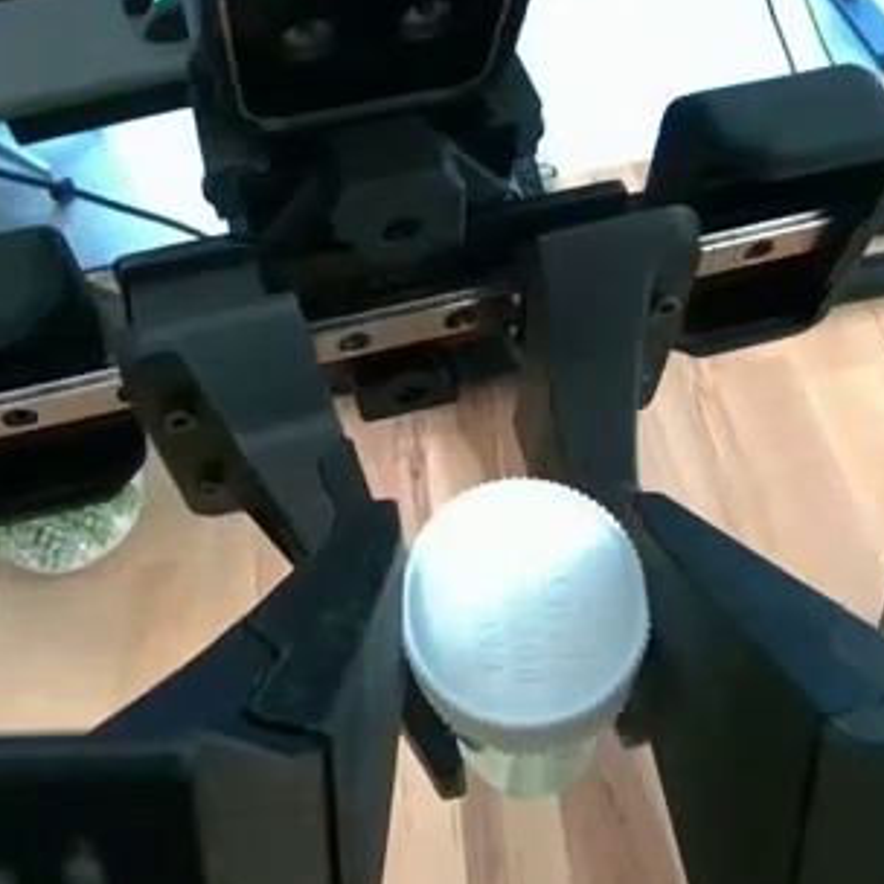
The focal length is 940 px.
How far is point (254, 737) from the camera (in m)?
0.057
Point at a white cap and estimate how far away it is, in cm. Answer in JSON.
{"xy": [519, 615], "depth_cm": 9.5}
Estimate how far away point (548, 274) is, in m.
0.157
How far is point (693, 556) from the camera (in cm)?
8.8
